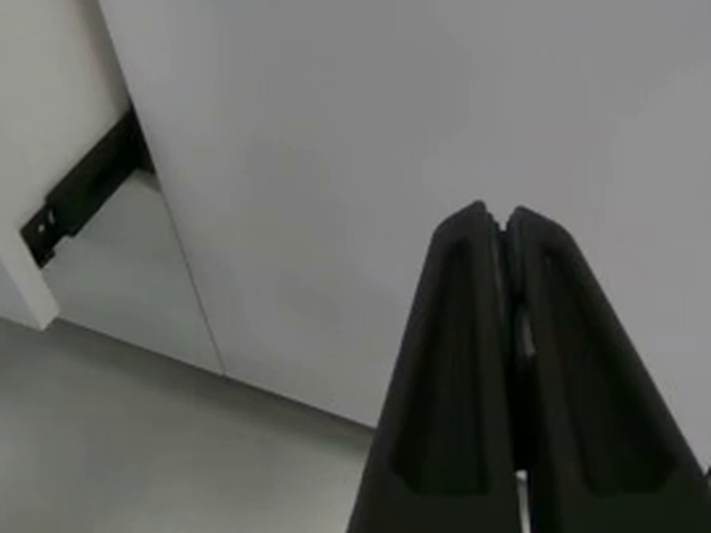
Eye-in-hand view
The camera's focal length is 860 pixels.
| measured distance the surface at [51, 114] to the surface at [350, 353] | 26 cm |
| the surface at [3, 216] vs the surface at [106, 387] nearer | the surface at [3, 216] |
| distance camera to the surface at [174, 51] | 49 cm |
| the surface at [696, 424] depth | 54 cm |
